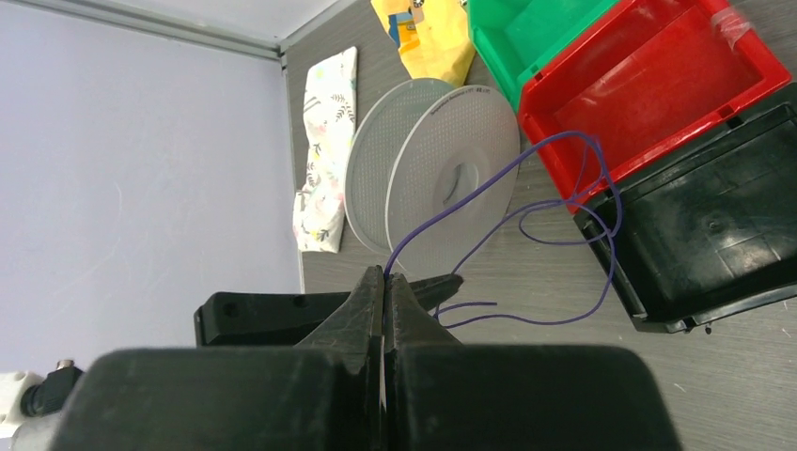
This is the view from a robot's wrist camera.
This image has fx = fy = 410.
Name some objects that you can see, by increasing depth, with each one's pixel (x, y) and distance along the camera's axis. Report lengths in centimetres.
black plastic bin: [708, 234]; 34.5 cm
white plastic spool: [425, 146]; 34.9 cm
red plastic bin: [649, 77]; 36.6 cm
green plastic bin: [515, 39]; 45.7 cm
yellow bag: [430, 37]; 52.9 cm

